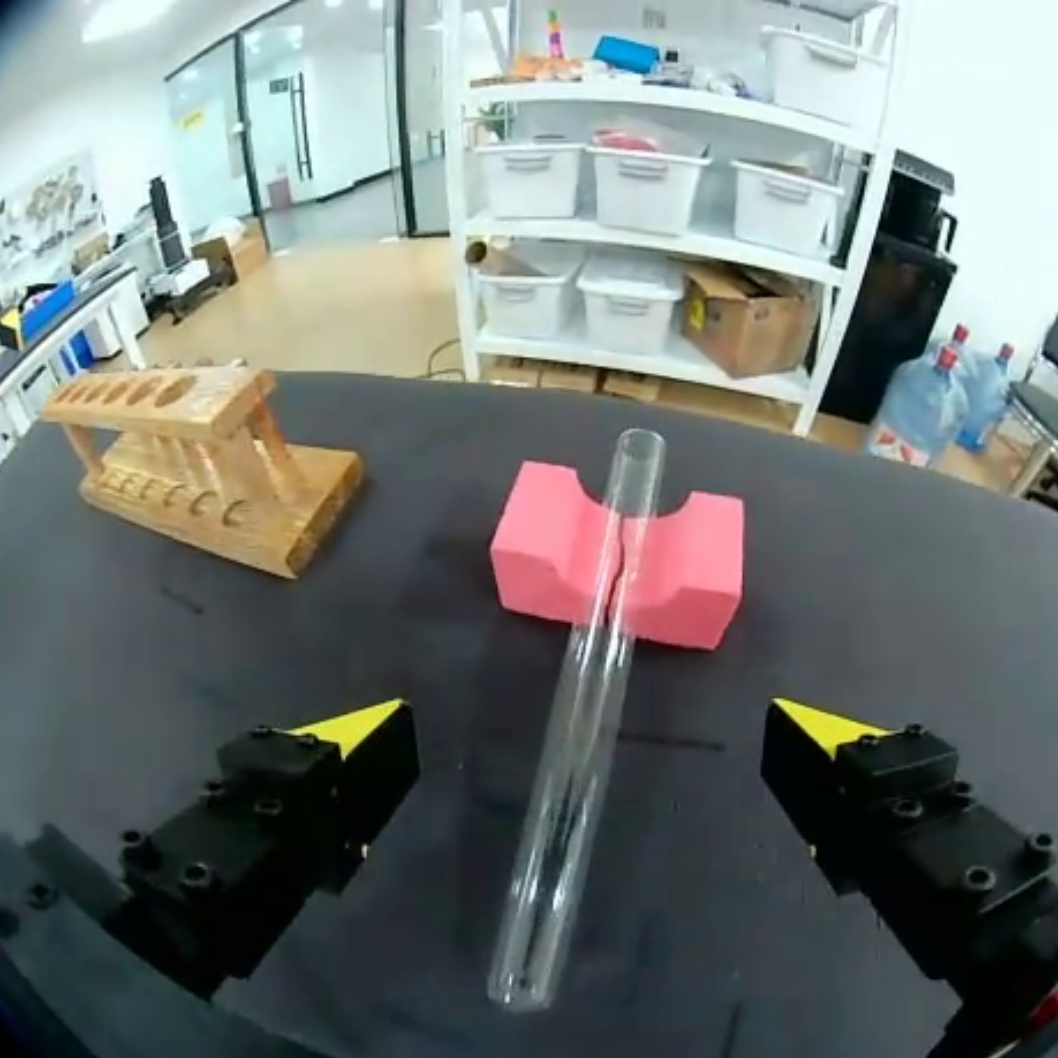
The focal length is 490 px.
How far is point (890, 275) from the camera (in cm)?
114.5
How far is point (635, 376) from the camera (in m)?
1.570
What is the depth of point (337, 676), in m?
0.156
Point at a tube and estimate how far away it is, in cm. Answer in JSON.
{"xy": [558, 828], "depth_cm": 13.1}
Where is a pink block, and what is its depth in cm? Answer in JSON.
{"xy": [688, 588], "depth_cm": 14.9}
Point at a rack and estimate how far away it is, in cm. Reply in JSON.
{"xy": [575, 346], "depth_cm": 145.3}
